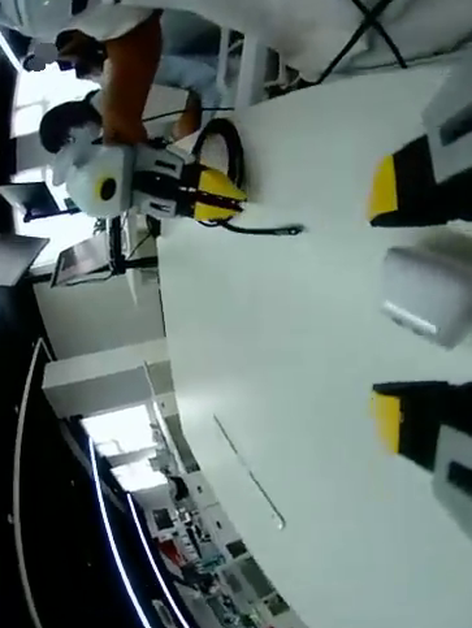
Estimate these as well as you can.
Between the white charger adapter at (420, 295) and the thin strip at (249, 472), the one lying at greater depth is the thin strip.
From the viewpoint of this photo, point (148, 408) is 524 centimeters away.
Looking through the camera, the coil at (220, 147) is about 31 centimeters away.
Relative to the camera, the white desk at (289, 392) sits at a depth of 29 centimeters.
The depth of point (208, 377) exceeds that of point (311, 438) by 30 centimeters.
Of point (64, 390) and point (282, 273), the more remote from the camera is point (64, 390).
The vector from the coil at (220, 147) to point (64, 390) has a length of 472 centimeters.
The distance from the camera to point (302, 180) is 20 centimeters.
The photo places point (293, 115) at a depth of 18 centimeters.
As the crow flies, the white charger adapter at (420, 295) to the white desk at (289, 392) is 21 centimeters.
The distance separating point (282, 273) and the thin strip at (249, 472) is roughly 41 centimeters.
